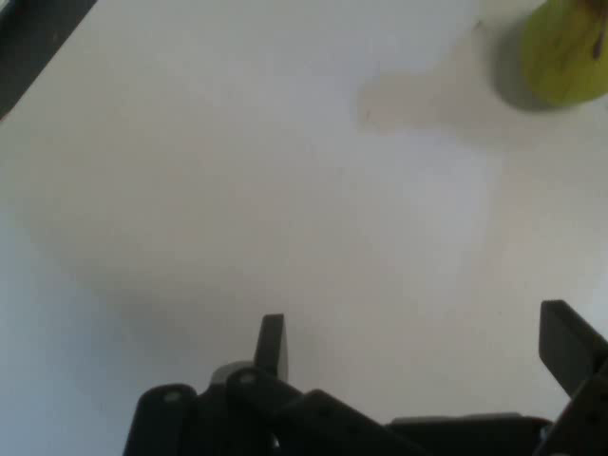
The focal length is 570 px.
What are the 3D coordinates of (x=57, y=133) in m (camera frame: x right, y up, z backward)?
(-0.200, 0.076, -0.470)

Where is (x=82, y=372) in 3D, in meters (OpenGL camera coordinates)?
(-0.171, -0.112, -0.447)

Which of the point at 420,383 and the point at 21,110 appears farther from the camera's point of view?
the point at 21,110

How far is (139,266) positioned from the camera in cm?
45.2

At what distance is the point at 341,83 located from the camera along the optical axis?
455mm

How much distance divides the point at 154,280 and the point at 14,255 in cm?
11.6

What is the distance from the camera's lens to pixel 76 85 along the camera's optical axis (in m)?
0.474

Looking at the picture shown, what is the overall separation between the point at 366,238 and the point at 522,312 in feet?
0.412

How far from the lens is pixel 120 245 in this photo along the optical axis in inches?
17.94

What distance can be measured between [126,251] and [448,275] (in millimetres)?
250

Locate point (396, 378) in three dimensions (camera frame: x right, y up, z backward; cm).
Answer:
(6.8, -11.2, -42.6)

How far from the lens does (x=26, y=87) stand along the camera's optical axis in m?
0.475

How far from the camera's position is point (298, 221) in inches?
17.54

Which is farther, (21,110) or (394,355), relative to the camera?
(21,110)

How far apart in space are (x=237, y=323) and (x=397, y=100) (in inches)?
8.39

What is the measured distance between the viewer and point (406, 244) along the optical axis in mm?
437

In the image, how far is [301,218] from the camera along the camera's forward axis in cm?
44.6

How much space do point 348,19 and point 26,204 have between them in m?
0.297

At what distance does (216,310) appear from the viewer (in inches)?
17.45

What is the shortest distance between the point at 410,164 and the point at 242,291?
162 mm
